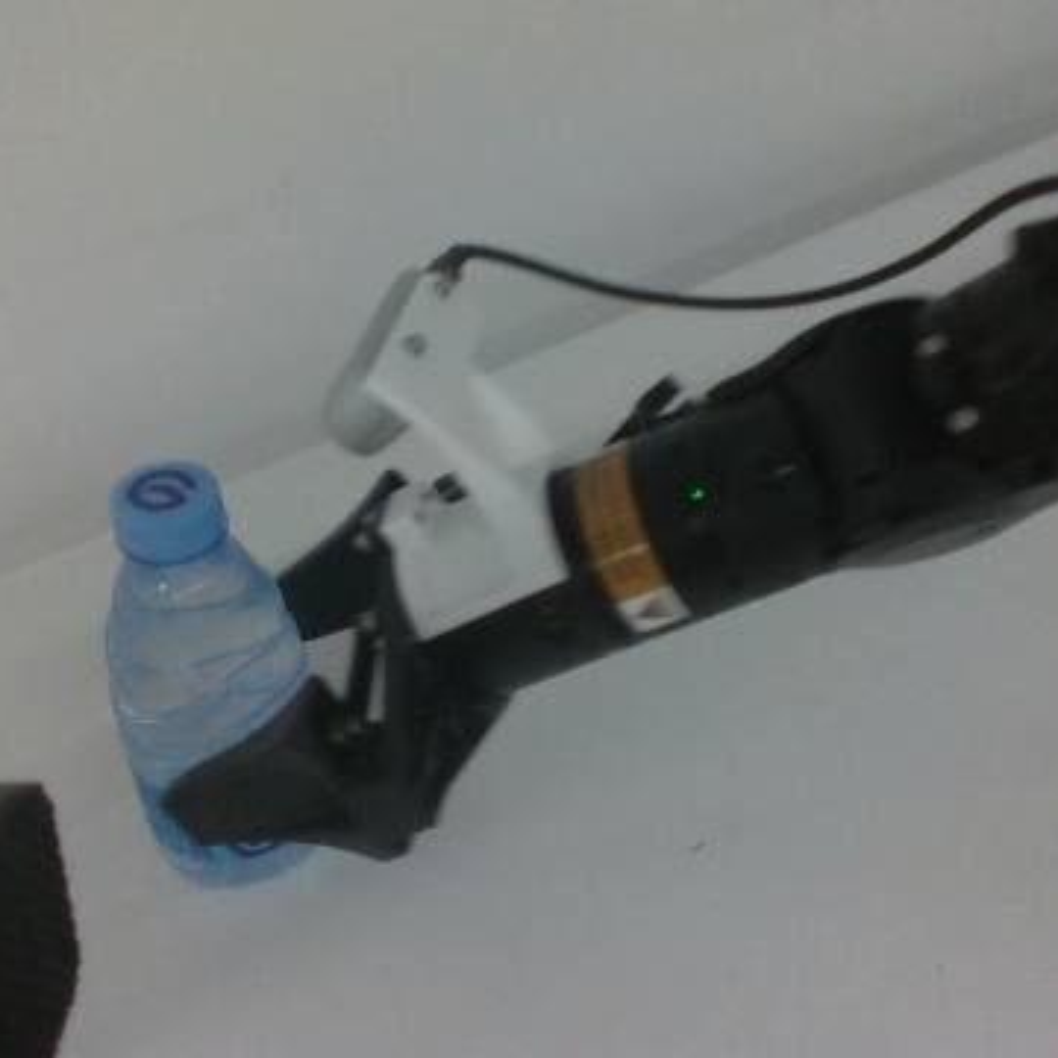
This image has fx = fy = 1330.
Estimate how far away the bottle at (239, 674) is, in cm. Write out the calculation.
True span: about 6.4 cm
Endpoints: (110, 674), (310, 674)
Span in the image = 310 - 110 = 200 px
Depth = focal length * true span / span in the image = 1330 * 6.4 / 200 = 42.6 cm
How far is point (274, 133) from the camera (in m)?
0.625
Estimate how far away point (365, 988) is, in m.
0.463
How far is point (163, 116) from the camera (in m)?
0.590
